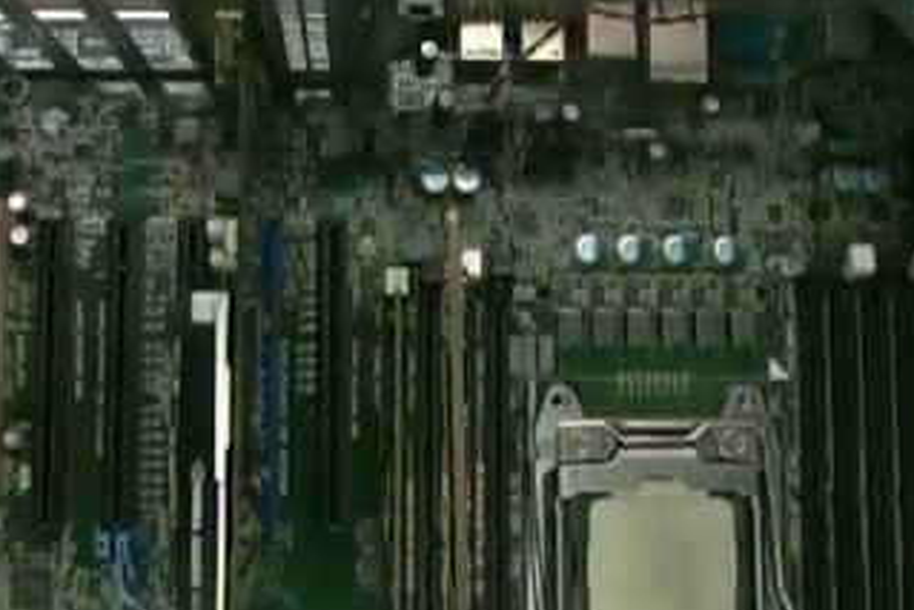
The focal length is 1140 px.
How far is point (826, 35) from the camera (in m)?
0.328
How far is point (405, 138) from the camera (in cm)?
34.4
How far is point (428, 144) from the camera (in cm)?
34.3
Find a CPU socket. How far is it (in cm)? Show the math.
Pixel: (663, 608)
Opposite edges: (537, 548), (777, 548)
Span in the image = 777 - 537 = 240 px
Physical span ~ 7.1 cm
Depth = focal length * physical span / span in the image = 1140 * 7.1 / 240 = 33.7 cm
